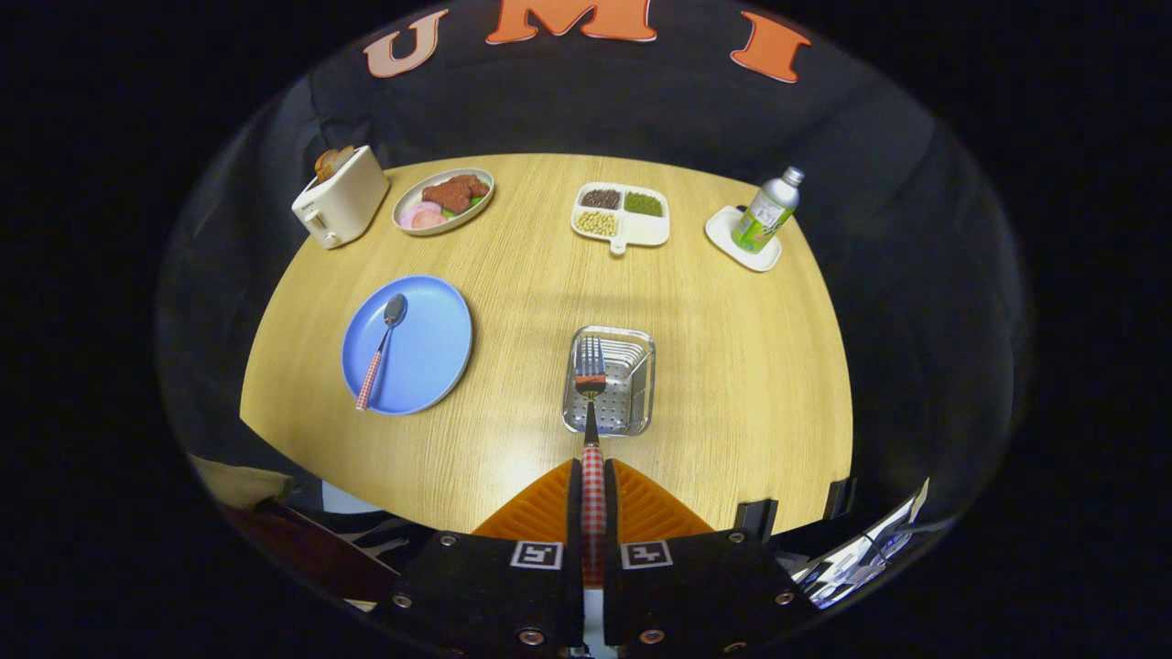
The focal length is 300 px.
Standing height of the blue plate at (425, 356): 0.020 meters
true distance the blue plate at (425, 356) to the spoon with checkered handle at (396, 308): 0.094 meters
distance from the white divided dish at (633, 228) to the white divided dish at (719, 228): 0.155 meters
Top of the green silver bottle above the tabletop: 0.184 meters
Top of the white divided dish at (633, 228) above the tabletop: 0.019 meters
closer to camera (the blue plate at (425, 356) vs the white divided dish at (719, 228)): the blue plate
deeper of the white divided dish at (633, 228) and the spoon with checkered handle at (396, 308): the white divided dish
